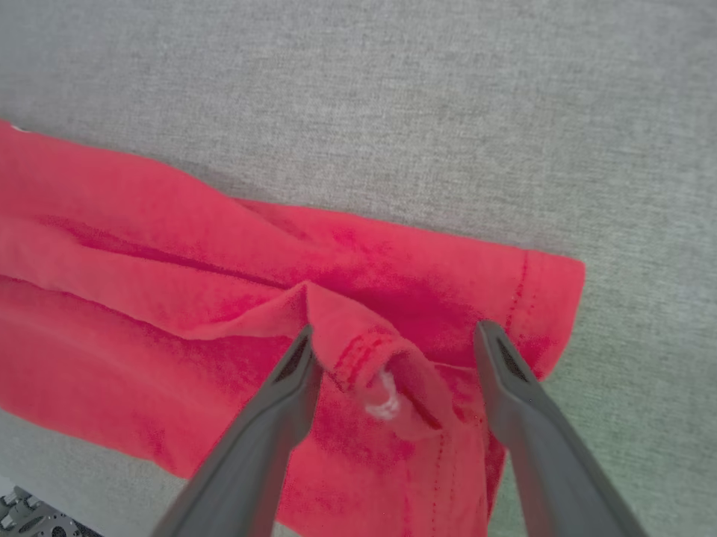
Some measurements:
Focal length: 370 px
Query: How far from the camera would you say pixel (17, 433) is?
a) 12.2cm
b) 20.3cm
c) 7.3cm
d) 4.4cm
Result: b) 20.3cm
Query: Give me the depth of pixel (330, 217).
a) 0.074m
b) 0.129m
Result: b) 0.129m
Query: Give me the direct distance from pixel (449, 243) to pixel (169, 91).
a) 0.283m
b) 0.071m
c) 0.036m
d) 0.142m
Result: d) 0.142m
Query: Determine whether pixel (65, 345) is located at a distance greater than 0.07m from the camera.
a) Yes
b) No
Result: a) Yes
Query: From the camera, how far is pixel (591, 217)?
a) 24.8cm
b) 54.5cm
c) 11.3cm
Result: c) 11.3cm
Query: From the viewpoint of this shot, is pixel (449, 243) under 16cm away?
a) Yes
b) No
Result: a) Yes
